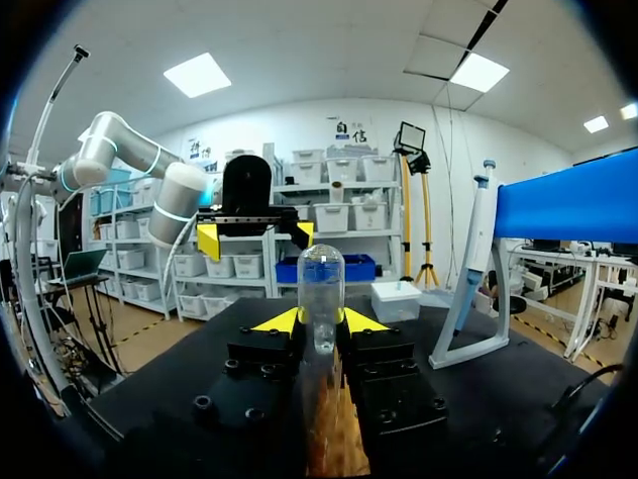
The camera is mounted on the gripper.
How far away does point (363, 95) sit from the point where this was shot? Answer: Around 216.7 centimetres
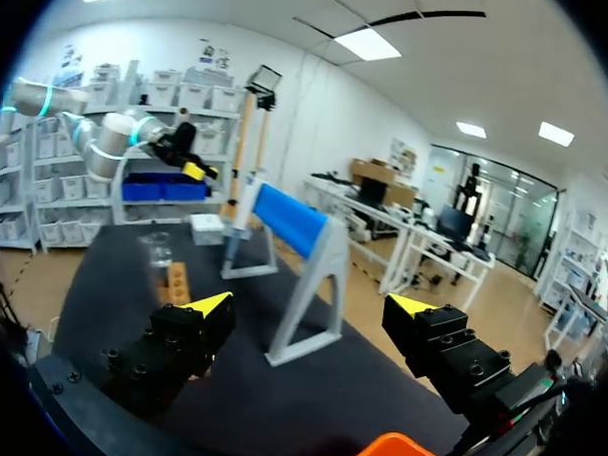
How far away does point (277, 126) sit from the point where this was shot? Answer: Around 246.9 centimetres
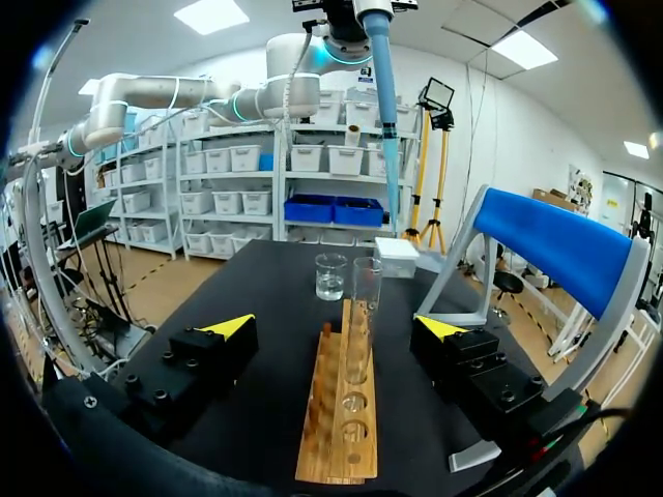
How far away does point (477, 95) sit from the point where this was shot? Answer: Around 181.0 centimetres
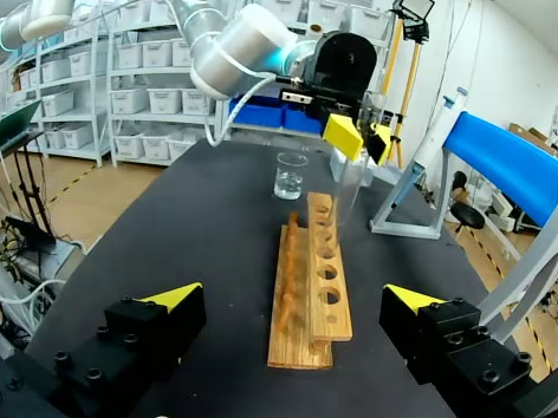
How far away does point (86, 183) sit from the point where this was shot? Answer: Around 181.0 centimetres
